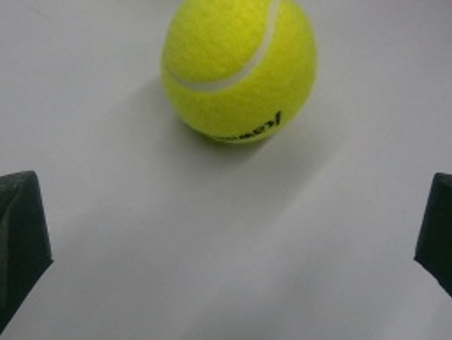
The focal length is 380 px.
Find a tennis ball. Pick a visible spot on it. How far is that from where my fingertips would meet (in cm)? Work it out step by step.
Where the fingertips would meet: at (233, 193), depth ~ 10.8 cm
Tennis ball: at (238, 51), depth ~ 14.0 cm
Ahead = object depth - fingertip depth = 14.0 - 10.8 = 3.2 cm
Right of the fingertips ~ 0.3 cm
Down from the fingertips ~ -5.3 cm
Distance = sqrt(ahead**2 + right**2 + down**2) = sqrt(3.2**2 + 0.3**2 + (-5.3)**2) = 6.2 cm
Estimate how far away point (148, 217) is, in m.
0.169
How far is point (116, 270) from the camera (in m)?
0.157
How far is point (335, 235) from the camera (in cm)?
17.1
